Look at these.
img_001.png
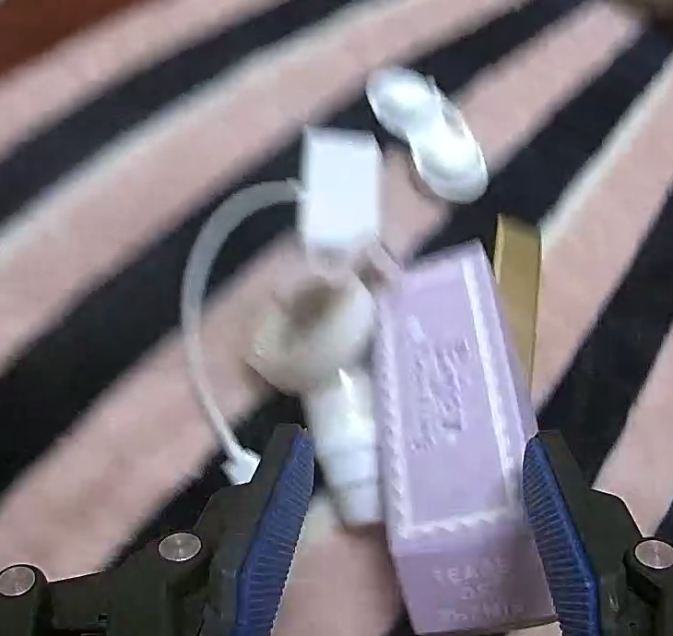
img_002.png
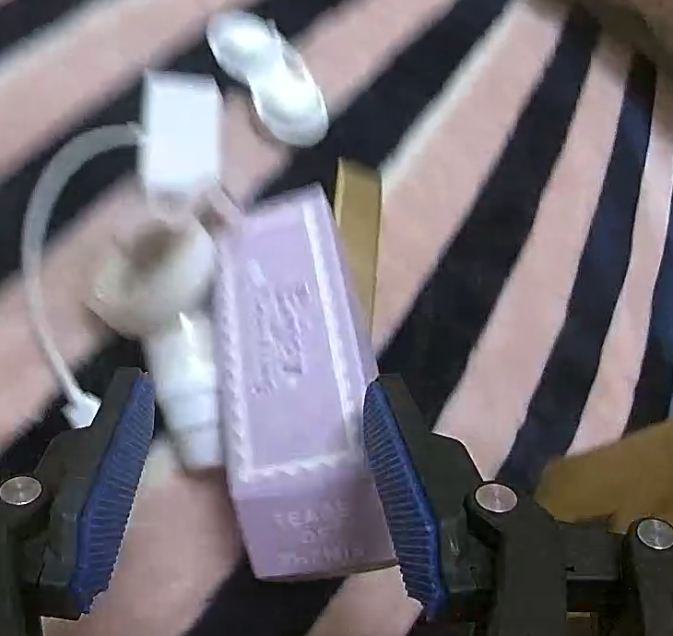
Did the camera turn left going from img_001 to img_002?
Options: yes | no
no
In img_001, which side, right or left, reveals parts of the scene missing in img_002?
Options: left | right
left
